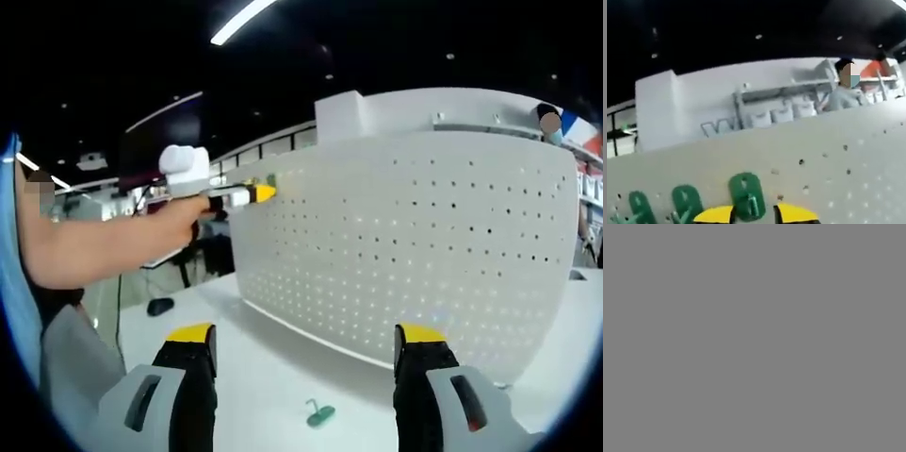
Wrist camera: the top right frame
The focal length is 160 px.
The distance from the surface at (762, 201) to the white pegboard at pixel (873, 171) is 136 mm.
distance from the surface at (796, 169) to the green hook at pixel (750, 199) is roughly 48 mm
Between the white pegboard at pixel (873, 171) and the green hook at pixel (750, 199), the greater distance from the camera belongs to the white pegboard.
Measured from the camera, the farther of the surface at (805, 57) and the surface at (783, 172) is the surface at (805, 57).
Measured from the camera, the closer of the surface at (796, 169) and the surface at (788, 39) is the surface at (796, 169).
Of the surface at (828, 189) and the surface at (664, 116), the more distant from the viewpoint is the surface at (664, 116).
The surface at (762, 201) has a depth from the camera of 123 mm.
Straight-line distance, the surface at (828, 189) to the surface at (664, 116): 2540 mm.
